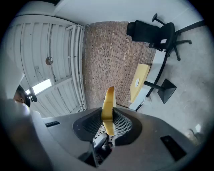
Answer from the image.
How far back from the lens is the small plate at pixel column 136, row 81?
Maybe 2.6 feet.
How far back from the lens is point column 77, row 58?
Maybe 5.3 feet.
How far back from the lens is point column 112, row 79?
Maybe 5.4 feet.
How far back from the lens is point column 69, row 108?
Maybe 7.5 feet.
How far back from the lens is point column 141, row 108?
Maybe 4.8 feet.
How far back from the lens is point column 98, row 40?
Maybe 4.0 feet.
